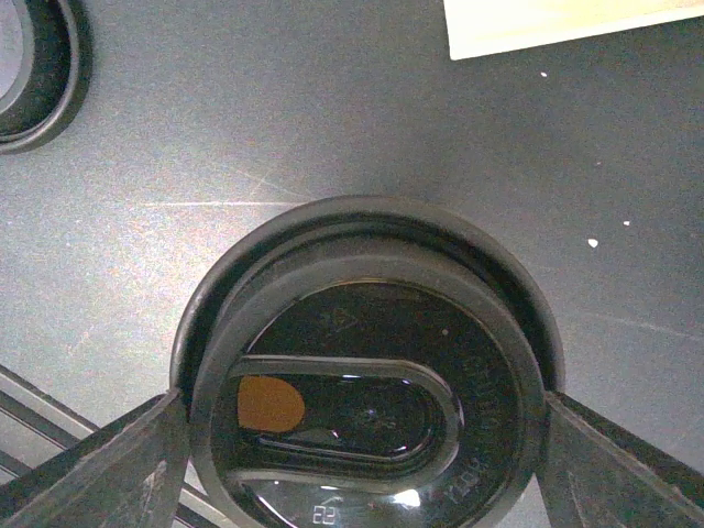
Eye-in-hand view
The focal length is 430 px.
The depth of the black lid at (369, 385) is 88 millimeters.
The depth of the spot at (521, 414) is 86 millimeters.
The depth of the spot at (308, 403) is 89 millimeters.
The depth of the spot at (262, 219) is 200 millimeters.
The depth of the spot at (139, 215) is 200 millimeters.
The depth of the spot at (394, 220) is 93 millimeters.
